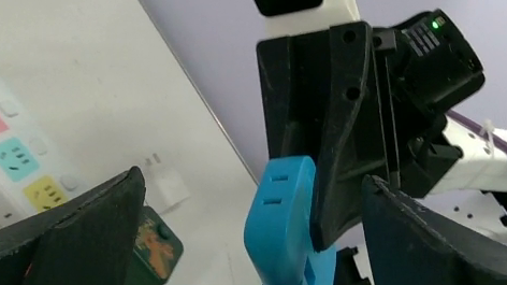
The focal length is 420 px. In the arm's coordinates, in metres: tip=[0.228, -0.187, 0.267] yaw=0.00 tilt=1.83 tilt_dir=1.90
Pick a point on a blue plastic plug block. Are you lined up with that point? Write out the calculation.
Blue plastic plug block: at (289, 266)
Going straight down, the gripper lands: below the image
Error right in the image ≈ 0.028 m
Error up in the image ≈ -0.016 m, after correcting for the viewing angle (in raw pixels, the point is above the landing spot)
Image right, in the arm's axes = (cos(yaw), sin(yaw)) = (cos(0.00), sin(0.00)) = (1.000, 0.000)
Image up, in the arm's axes = (-sin(yaw), cos(yaw)) = (0.000, 1.000)
Move = error right × image right + error up × image up = 0.028 × (1.000, 0.000) + (-0.016) × (0.000, 1.000) = (0.028, -0.016) m
Target = tip + move = (0.228, -0.187) + (0.028, -0.016) = (0.256, -0.203) m
Distance to move = √(0.028² + (-0.016)²) = 0.032 m
Lined up (within 0.02 m)? 0.032 ≥ 0.02, so no
